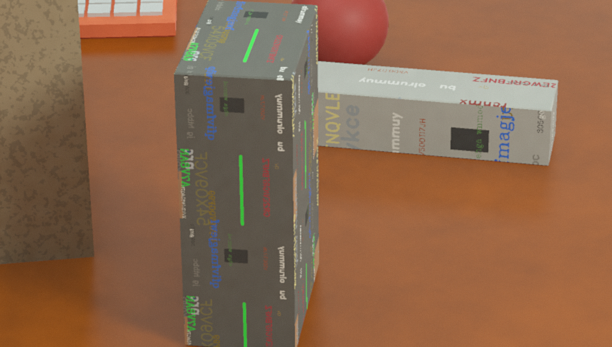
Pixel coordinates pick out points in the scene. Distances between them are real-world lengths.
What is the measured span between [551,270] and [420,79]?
7.57 inches

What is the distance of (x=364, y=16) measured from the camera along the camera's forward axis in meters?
1.393

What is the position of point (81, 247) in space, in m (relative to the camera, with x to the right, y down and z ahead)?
(-0.132, 0.044, 1.200)

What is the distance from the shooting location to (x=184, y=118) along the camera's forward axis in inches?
41.40

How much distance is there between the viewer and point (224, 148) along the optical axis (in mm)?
1057

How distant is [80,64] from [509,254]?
0.276 metres

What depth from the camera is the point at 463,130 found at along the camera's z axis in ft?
4.267

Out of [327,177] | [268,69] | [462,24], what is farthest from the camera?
[462,24]

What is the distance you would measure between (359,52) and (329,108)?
0.099 meters

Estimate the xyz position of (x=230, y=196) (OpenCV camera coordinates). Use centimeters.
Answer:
(-4.0, 1.2, 107.0)

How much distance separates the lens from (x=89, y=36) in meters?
1.478

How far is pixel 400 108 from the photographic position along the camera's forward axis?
1.302m

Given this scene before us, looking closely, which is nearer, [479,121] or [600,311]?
[600,311]

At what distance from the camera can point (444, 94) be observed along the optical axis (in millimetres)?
1303

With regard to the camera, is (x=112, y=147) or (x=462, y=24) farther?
(x=462, y=24)

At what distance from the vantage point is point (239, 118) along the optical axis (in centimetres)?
104.7

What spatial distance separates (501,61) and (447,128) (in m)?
0.155
